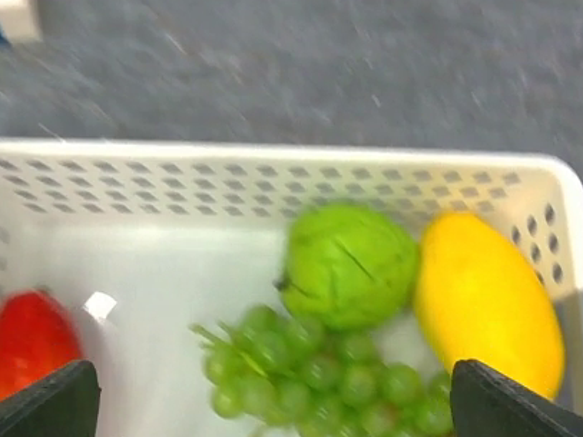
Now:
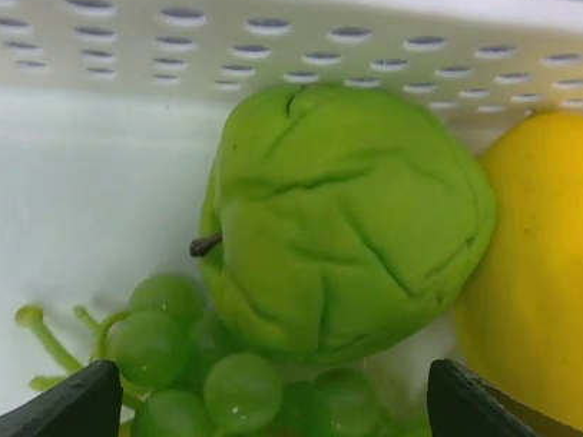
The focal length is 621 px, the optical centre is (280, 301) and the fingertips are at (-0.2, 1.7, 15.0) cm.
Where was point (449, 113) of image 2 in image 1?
[401, 218]
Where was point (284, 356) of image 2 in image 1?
[319, 315]
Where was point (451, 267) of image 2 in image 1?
[391, 269]
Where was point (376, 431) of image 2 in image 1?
[371, 359]
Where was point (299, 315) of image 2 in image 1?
[322, 290]
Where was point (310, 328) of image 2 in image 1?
[327, 296]
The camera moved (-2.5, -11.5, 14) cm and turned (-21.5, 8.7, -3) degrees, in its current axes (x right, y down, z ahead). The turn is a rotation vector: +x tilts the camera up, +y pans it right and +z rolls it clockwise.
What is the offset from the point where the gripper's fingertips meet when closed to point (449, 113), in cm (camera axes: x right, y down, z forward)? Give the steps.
In image 1: (401, 218)
Lens distortion: small
Without the rotation = (401, 218) rotated by (21.5, -8.7, 3) degrees = (325, -36)
Parallax in y = -36 − 113 = -149 px
Pixels from centre = -36 − 301 = -337 px
Depth = (focal length × move down − pixels from centre × move ahead) / parallax = (621 × (-11.5) − (-337) × 14) / (-149) = (-7141.5 − (-4718)) / (-149) = -2423.5 / (-149) = 16.3 cm
Right of the camera = (x − centre x) × depth / focal length = (449 − 280) × 16.3 / 621 = 4.4 cm
Down from the camera = (y − centre y) × depth / focal length = (113 − 301) × 16.3 / 621 = -4.9 cm
Offset = (right, down, depth) − fingertips = (4.4, -4.9, 16.3) − (-0.2, 1.7, 15.0) = (4.6, -6.6, 1.3) cm
Between the fingers? no
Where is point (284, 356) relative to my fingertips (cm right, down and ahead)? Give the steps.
In image 1: (319, 315)
Lens distortion: small
Without the rotation = (319, 315) rotated by (21.5, -8.7, 3) degrees = (228, 71)
Parallax in y = 71 − 356 = -285 px
Pixels from centre = 71 − 301 = -230 px
Depth = (focal length × move down − pixels from centre × move ahead) / parallax = (621 × (-11.5) − (-230) × 14) / (-285) = (-7141.5 − (-3220)) / (-285) = -3921.5 / (-285) = 13.8 cm
Right of the camera = (x − centre x) × depth / focal length = (284 − 280) × 13.8 / 621 = 0.1 cm
Down from the camera = (y − centre y) × depth / focal length = (356 − 301) × 13.8 / 621 = 1.2 cm
Offset = (right, down, depth) − fingertips = (0.1, 1.2, 13.8) − (-0.2, 1.7, 15.0) = (0.3, -0.5, -1.2) cm
Between the fingers? maybe
